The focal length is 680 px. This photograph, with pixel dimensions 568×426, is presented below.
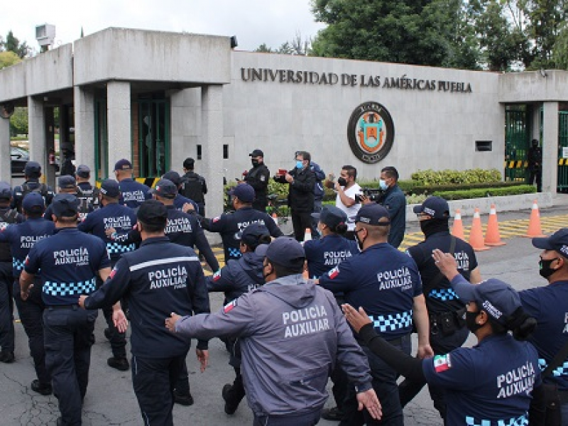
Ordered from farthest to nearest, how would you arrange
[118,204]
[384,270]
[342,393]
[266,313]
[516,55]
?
[516,55], [118,204], [342,393], [384,270], [266,313]

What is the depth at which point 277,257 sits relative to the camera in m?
3.93

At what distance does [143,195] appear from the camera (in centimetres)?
925

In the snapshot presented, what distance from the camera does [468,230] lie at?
54.8ft

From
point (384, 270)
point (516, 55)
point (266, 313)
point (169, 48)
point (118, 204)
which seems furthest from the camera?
point (516, 55)

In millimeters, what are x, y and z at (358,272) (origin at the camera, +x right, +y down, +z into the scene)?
(542, 429, 4938)

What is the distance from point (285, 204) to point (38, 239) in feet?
33.2

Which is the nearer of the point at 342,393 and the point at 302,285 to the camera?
the point at 302,285

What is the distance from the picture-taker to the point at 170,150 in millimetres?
16672

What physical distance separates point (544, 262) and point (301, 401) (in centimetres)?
181

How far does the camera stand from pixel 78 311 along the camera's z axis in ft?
18.8

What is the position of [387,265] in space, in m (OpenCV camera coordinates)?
(0.75, 0.38, 4.97)

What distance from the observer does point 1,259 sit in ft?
24.6

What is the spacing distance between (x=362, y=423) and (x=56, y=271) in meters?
2.81

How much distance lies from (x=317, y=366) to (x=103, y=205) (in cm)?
496

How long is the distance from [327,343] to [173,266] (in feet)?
4.90

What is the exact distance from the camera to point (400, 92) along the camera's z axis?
819 inches

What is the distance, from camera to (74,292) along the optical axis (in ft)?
19.0

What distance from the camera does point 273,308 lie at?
3.80 m

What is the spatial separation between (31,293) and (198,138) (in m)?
10.3

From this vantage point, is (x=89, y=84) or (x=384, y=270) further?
(x=89, y=84)

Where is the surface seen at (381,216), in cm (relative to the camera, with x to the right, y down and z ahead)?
(72, 3, 505)

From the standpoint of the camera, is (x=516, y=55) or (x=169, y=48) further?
(x=516, y=55)
